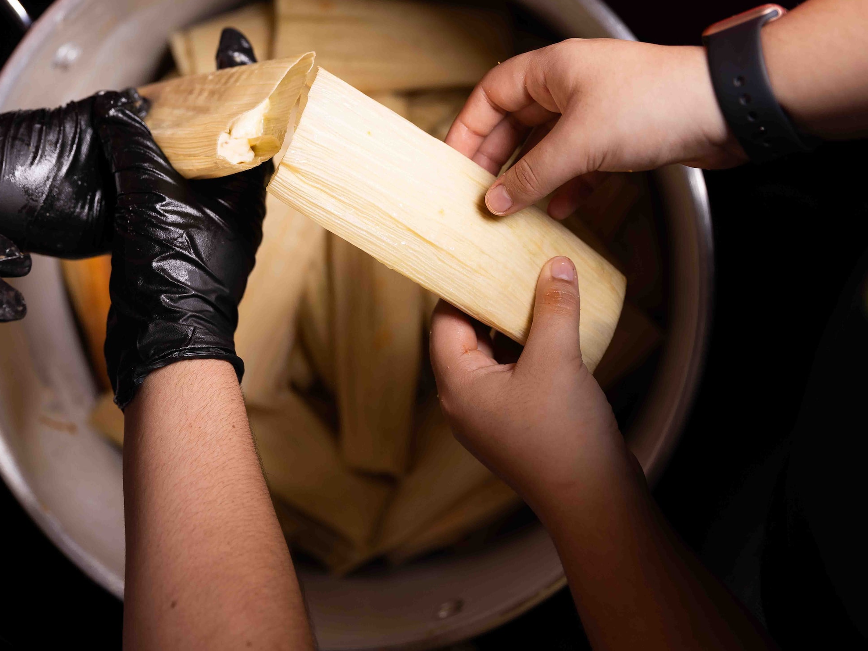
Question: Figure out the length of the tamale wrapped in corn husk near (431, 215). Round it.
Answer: 14 centimeters

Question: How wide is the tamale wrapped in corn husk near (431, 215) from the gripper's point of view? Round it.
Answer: 5 centimeters

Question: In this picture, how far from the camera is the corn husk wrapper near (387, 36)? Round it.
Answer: 44 centimeters

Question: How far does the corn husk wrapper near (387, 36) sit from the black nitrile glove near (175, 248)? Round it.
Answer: 18 centimeters

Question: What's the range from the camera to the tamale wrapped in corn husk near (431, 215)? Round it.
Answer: 31 centimeters

